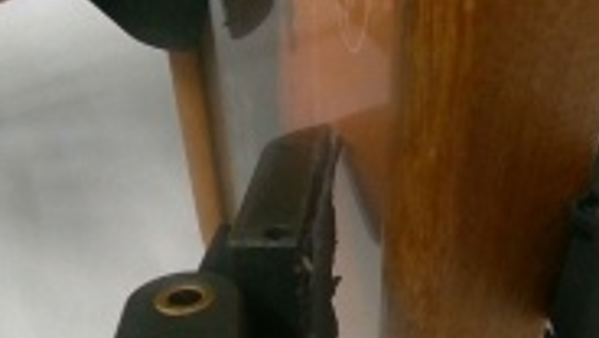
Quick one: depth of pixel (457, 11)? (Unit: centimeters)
6

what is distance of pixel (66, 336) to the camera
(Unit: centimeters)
24

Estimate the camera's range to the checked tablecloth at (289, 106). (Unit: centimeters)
Not in this picture.

